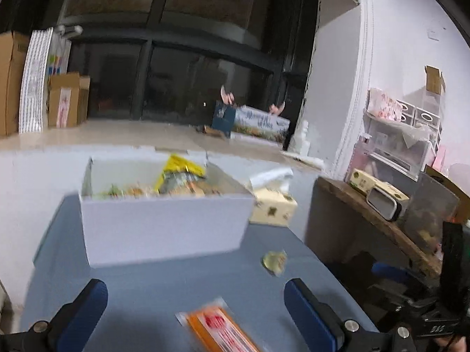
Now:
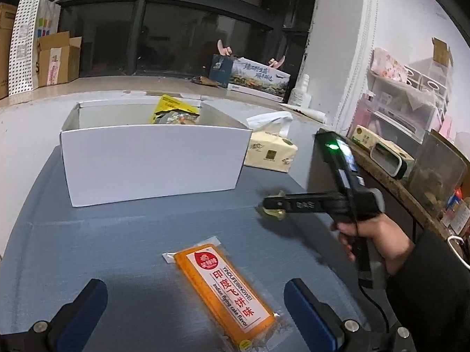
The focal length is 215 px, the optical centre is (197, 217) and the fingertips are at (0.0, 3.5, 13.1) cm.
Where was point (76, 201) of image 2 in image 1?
[93, 262]
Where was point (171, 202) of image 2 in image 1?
[181, 263]
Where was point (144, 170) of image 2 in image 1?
[157, 236]
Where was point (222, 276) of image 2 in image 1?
[229, 335]
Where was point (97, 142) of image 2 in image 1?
[115, 213]
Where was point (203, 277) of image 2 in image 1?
[213, 336]
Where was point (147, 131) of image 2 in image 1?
[160, 203]
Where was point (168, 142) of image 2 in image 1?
[179, 212]
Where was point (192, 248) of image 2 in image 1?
[202, 309]
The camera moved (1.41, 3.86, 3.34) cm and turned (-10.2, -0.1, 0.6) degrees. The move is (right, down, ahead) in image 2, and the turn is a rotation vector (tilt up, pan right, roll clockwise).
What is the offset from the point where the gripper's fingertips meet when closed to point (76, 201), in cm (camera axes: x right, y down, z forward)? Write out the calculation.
In image 1: (93, 262)
Lens distortion: too large to triangulate
Depth ≈ 27.4 cm
Right of the camera ≈ -17.5 cm
Down from the camera ≈ -2.4 cm
From the fingertips = (right, down, depth) − fingertips = (-17.5, -2.4, 27.4) − (0.0, 3.5, 13.1) = (-17.5, -5.9, 14.3) cm
Between the fingers? no
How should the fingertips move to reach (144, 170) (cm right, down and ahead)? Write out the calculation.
In image 1: (157, 236)
Lens distortion: too large to triangulate
Depth ≈ 28.9 cm
Right of the camera ≈ -7.4 cm
Down from the camera ≈ -6.7 cm
From the fingertips = (right, down, depth) − fingertips = (-7.4, -6.7, 28.9) − (0.0, 3.5, 13.1) = (-7.4, -10.2, 15.8) cm
Between the fingers? no
